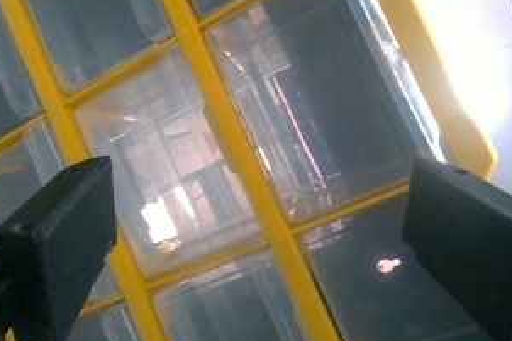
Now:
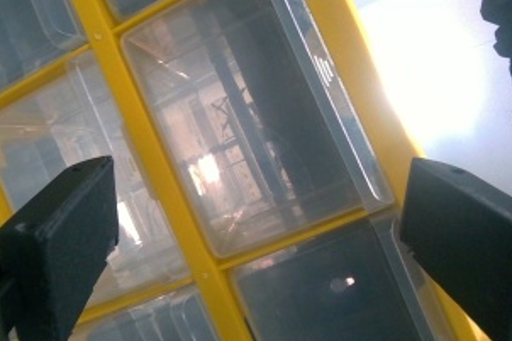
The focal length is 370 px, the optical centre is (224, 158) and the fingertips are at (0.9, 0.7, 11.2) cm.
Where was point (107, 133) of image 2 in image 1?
[191, 114]
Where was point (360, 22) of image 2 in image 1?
[422, 12]
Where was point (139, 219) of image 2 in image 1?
[218, 194]
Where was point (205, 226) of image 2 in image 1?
[279, 196]
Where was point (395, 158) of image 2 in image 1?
[459, 135]
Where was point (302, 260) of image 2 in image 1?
[357, 228]
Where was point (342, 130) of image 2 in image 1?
[408, 106]
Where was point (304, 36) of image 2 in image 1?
[374, 24]
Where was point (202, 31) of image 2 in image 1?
[276, 23]
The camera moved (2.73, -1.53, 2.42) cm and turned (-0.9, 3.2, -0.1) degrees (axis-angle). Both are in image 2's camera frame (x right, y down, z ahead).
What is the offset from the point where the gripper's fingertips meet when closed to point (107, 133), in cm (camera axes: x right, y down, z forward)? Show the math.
Same point in image 1: (191, 114)
Lens distortion: small
Corrected for the turn = (191, 114) rotated by (0.9, -3.2, 0.1) degrees = (170, 108)
Disparity in x = 170 - 107 = 63 px
Pixels from centre = 170 - 224 = -54 px
Depth = (focal length * move right - pixels from centre * move ahead) / disparity = (370 * 2.73 - (-54) * 2.42) / 63 = (1010.1 - (-130.68)) / 63 = 1140.78 / 63 = 18.1 cm
Right of the camera = (x - centre x) * depth / focal length = (107 - 224) * 18.1 / 370 = -5.7 cm
Down from the camera = (y - centre y) * depth / focal length = (133 - 158) * 18.1 / 370 = -1.2 cm
From the fingertips = (right, down, depth) - fingertips = (-5.7, -1.2, 18.1) - (0.9, 0.7, 11.2) = (-6.6, -1.9, 6.9) cm
Between the fingers? no
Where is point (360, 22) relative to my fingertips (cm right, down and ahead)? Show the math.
Same point in image 1: (422, 12)
Lens distortion: small
Corrected for the turn = (422, 12) rotated by (0.9, -3.2, 0.1) degrees = (398, 10)
Disparity in x = 398 - 360 = 38 px
Pixels from centre = 398 - 224 = 174 px
Depth = (focal length * move right - pixels from centre * move ahead) / disparity = (370 * 2.73 - 174 * 2.42) / 38 = (1010.1 - 421.08) / 38 = 589.02 / 38 = 15.5 cm
Right of the camera = (x - centre x) * depth / focal length = (360 - 224) * 15.5 / 370 = 5.7 cm
Down from the camera = (y - centre y) * depth / focal length = (22 - 158) * 15.5 / 370 = -5.7 cm
From the fingertips = (right, down, depth) - fingertips = (5.7, -5.7, 15.5) - (0.9, 0.7, 11.2) = (4.8, -6.4, 4.3) cm
Between the fingers? no
